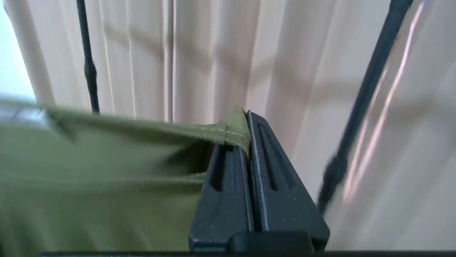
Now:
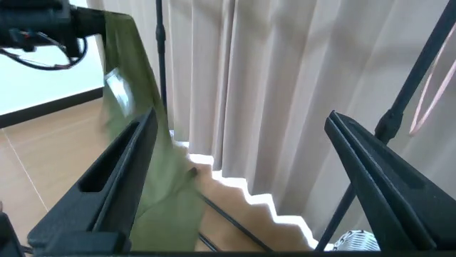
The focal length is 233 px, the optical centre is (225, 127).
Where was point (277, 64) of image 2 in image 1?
[223, 98]
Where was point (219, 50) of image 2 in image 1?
[162, 83]
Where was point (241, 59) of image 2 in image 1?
[185, 93]
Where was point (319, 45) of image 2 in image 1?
[263, 79]
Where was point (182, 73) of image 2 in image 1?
[123, 107]
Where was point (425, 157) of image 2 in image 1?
[373, 187]
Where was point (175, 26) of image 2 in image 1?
[112, 57]
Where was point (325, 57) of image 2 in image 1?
[270, 91]
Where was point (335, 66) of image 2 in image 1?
[280, 100]
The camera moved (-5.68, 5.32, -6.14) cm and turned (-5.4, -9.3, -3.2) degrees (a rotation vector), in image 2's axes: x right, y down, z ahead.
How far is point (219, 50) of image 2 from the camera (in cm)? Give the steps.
In image 1: (162, 83)
Lens distortion: small
With the camera's turn undone = (162, 83) rotated by (5.4, 9.3, 3.2) degrees = (203, 59)
Parallax in x = 203 − 219 = -16 px
Pixels from centre = 203 − 225 = -22 px
Depth = (focal length × move right − pixels from centre × move ahead) ÷ parallax = (233 × (-5.68) − (-22) × (-6.14)) ÷ (-16) = (-1323.44 − 135.08) ÷ (-16) = -1458.52 ÷ (-16) = 91.2 cm
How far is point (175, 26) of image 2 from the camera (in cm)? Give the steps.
In image 1: (112, 57)
Lens distortion: small
With the camera's turn undone = (112, 57) rotated by (5.4, 9.3, 3.2) degrees = (157, 32)
Parallax in x = 157 − 175 = -18 px
Pixels from centre = 157 − 225 = -68 px
Depth = (focal length × move right − pixels from centre × move ahead) ÷ parallax = (233 × (-5.68) − (-68) × (-6.14)) ÷ (-18) = (-1323.44 − 417.52) ÷ (-18) = -1740.96 ÷ (-18) = 96.7 cm
